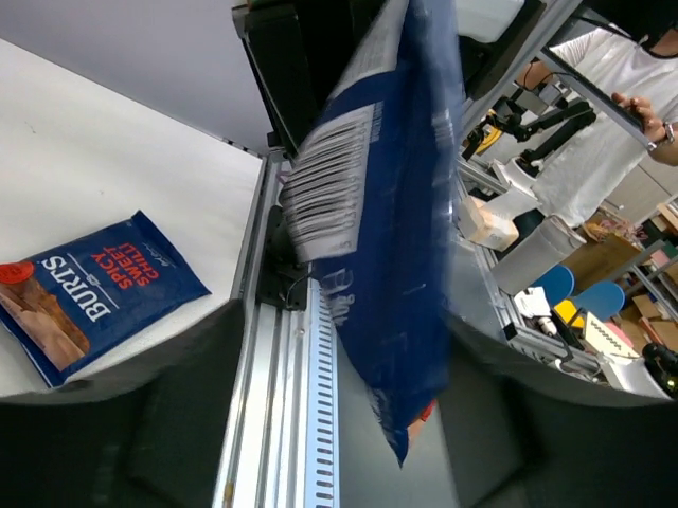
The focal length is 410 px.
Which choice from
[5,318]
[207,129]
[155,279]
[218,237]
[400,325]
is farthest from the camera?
[207,129]

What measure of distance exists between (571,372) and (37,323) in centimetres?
91.9

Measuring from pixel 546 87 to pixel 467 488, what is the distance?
1.012m

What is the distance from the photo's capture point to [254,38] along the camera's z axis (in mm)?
157

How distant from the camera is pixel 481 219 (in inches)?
39.23

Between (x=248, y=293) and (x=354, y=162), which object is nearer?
(x=354, y=162)

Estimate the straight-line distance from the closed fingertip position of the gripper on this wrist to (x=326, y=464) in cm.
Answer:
34.5

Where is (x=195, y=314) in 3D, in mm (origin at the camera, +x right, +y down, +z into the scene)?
(-165, 65, 469)

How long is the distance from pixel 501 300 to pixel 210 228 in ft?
2.083

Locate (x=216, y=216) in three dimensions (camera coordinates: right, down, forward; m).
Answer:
(-0.180, -0.060, 0.598)

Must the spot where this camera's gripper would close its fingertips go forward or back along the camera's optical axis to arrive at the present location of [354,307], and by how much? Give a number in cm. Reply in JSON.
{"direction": "back", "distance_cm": 2.8}

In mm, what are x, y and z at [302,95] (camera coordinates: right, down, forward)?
(-16, -68, 173)

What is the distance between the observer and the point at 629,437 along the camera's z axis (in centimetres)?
4.8

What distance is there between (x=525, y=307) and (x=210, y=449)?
977 millimetres

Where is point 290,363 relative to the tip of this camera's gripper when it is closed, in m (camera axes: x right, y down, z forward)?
(-0.058, 0.107, 0.345)

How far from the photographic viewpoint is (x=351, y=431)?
1.559ft

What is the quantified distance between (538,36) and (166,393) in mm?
847

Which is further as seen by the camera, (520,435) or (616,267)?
(616,267)

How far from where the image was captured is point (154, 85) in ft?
2.402

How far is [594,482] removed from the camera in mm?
54

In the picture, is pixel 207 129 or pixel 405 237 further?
pixel 207 129

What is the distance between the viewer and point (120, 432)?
6.2 cm

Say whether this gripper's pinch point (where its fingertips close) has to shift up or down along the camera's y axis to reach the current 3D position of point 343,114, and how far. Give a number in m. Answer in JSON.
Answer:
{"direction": "up", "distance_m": 0.062}

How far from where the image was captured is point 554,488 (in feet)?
0.206

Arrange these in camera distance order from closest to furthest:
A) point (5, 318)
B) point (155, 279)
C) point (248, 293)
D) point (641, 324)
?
point (5, 318)
point (155, 279)
point (248, 293)
point (641, 324)

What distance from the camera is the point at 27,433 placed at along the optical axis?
0.047m

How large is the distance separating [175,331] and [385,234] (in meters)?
0.384
